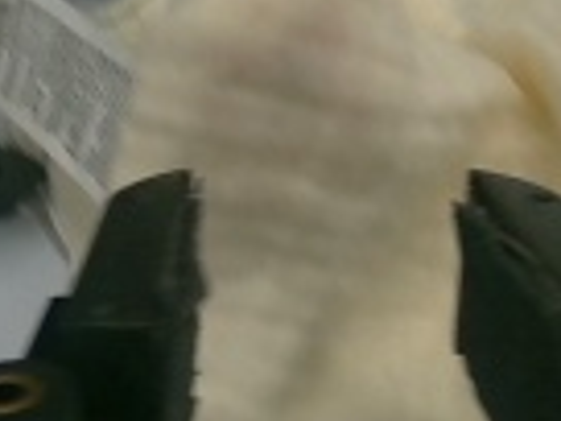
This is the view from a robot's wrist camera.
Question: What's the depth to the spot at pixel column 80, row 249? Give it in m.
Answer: It's roughly 0.20 m from the lens.

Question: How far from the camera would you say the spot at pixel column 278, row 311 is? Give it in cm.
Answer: Around 15 cm.

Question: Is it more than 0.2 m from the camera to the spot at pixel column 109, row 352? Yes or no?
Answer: No.

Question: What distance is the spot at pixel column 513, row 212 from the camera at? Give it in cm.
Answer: Looks like 9 cm.

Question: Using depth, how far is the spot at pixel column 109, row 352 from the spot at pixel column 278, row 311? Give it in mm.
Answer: Estimated: 81 mm.

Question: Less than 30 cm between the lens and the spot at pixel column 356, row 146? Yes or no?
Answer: Yes.

